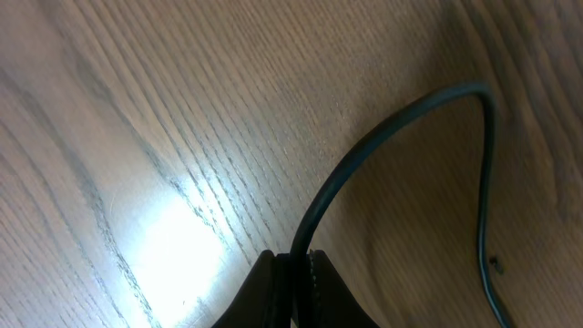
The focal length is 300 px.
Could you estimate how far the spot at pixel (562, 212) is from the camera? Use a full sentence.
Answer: From the viewpoint of this photo, the spot at pixel (562, 212) is 17.4 cm away.
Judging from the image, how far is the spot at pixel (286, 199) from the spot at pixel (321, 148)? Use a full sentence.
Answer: As the crow flies, the spot at pixel (286, 199) to the spot at pixel (321, 148) is 3.7 cm.
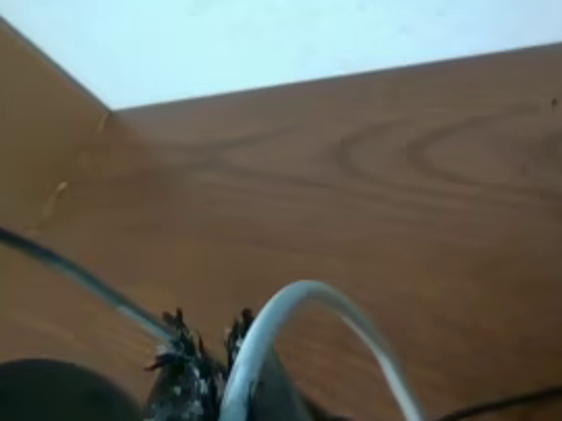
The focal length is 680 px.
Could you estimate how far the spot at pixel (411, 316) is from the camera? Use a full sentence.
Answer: From the viewpoint of this photo, the spot at pixel (411, 316) is 49.6 cm away.
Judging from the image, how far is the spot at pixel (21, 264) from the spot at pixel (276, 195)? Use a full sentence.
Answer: As the crow flies, the spot at pixel (21, 264) to the spot at pixel (276, 195) is 46.2 cm.
